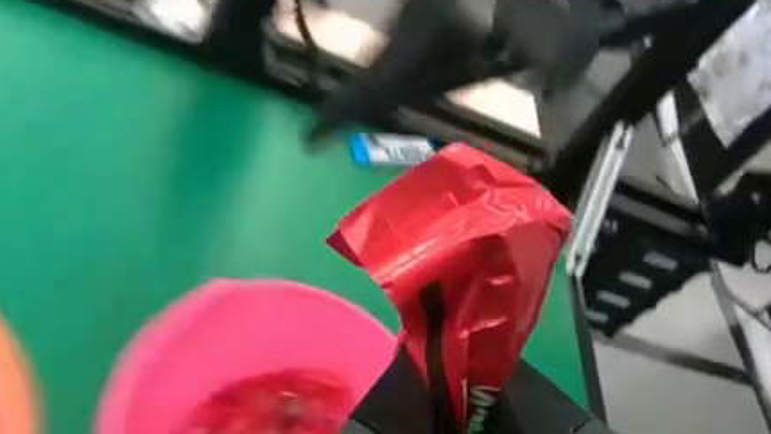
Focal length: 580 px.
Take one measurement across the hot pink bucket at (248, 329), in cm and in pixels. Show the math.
Physical size ≈ 12.7 cm
Opposite edges: (98, 412), (363, 311)
Size in pixels = √((363 - 98)² + (412 - 311)²) = 284 px
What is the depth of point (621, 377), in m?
1.82
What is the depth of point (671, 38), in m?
0.51
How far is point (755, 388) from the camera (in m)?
2.05
